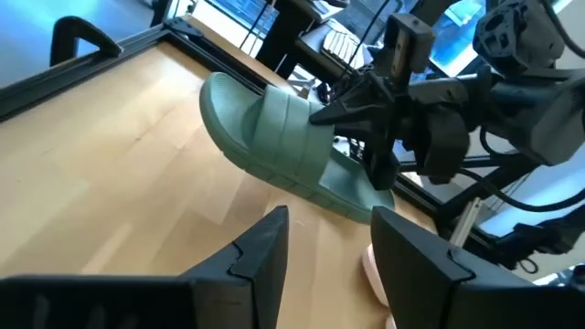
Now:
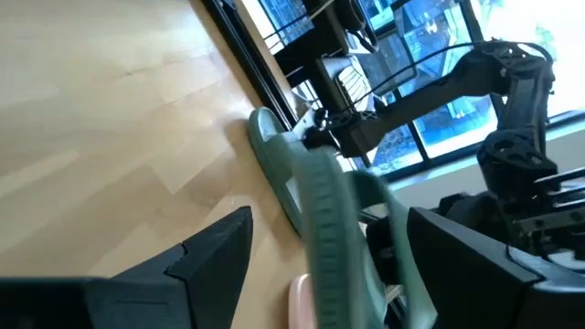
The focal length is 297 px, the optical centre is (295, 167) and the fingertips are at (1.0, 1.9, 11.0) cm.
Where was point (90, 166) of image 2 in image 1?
[143, 231]
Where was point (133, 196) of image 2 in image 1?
[189, 241]
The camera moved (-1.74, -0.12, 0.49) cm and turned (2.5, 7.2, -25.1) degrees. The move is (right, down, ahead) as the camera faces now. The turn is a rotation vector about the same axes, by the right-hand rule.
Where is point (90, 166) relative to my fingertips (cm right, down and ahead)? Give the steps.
Same point in image 1: (143, 231)
Lens distortion: small, but there's too little parallax to triangulate reliably
Depth by eye ~ 26.9 cm
Right of the camera ~ -18.9 cm
Down from the camera ~ -0.1 cm
Offset = (right, down, depth) - fingertips = (-18.9, -0.1, 26.9) - (1.0, 1.9, 11.0) = (-19.9, -2.0, 15.9) cm
Between the fingers? no
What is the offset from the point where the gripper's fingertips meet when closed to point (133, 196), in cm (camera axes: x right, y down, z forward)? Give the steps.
Same point in image 1: (189, 241)
Lens distortion: small
Without the rotation = (189, 241) rotated by (-2.5, -7.2, 25.1) degrees = (118, 195)
Parallax in x = 118 - 133 = -15 px
Pixels from centre = 118 - 295 = -177 px
Depth = (focal length * move right - pixels from centre * move ahead) / parallax = (297 * (-1.74) - (-177) * 0.49) / (-15) = (-516.78 - (-86.73)) / (-15) = -430.05 / (-15) = 28.7 cm
Right of the camera = (x - centre x) * depth / focal length = (133 - 295) * 28.7 / 297 = -15.7 cm
Down from the camera = (y - centre y) * depth / focal length = (196 - 167) * 28.7 / 297 = 2.8 cm
Offset = (right, down, depth) - fingertips = (-15.7, 2.8, 28.7) - (1.0, 1.9, 11.0) = (-16.7, 0.9, 17.7) cm
Between the fingers? no
